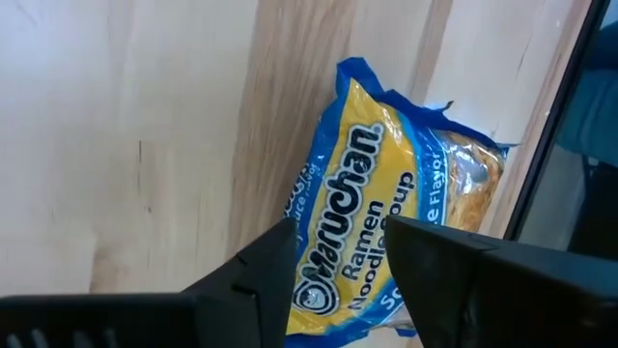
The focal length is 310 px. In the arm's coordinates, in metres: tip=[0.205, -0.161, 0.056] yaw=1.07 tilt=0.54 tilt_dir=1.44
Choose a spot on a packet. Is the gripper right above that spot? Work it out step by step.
Packet: pixel (361, 205)
Spot straight below the gripper: (296, 208)
Gap right in the picture ≈ 0.024 m
Gap up in the picture ≈ 0.003 m
Picture right, in the arm's axes = (cos(yaw), sin(yaw)) = (cos(1.07), sin(1.07)) = (0.480, 0.877)
Picture up, in the arm's axes = (-sin(yaw), cos(yaw)) = (-0.877, 0.480)
Move = gap right · picture right + gap up · picture up = 0.024 · (0.480, 0.877) + 0.003 · (-0.877, 0.480) = (0.009, 0.022) m
Target = tip + move = (0.205, -0.161) + (0.009, 0.022) = (0.214, -0.139) m
Length of the move = √(0.009² + 0.022²) = 0.024 m
Lined up (within 0.02 m)? 0.024 ≥ 0.02, so no
